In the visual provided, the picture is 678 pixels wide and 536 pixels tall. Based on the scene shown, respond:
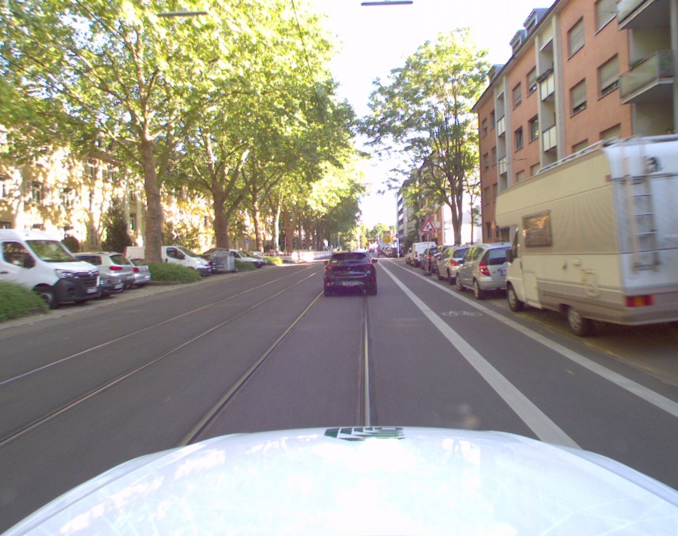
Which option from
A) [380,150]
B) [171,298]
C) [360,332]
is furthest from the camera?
[380,150]

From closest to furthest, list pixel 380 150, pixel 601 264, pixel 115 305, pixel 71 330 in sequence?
1. pixel 601 264
2. pixel 71 330
3. pixel 115 305
4. pixel 380 150

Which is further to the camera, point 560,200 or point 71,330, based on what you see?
point 71,330

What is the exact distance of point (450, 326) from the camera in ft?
30.0

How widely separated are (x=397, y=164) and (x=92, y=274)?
120 ft

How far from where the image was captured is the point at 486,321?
31.7 ft

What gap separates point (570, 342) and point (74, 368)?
287 inches

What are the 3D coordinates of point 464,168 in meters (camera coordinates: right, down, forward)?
(11.51, -8.97, 42.90)

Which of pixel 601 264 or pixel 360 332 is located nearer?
pixel 601 264

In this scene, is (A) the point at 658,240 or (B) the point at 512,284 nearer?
(A) the point at 658,240

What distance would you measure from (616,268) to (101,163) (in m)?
44.7

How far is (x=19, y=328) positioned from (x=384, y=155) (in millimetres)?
31030

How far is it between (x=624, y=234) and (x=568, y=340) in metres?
2.13

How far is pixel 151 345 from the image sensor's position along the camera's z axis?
327 inches

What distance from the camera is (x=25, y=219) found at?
3305cm

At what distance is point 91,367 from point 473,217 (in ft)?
156

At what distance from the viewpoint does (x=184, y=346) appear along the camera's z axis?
8.02 m

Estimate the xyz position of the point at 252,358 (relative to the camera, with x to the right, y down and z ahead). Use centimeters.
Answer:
(-121, 125, 699)

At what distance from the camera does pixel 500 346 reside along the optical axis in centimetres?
728

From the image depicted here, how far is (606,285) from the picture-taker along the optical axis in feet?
22.1

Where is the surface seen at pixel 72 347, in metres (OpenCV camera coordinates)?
(-4.48, 1.30, 8.41)

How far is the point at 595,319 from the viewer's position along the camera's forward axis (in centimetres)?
762

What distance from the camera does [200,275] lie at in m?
26.6
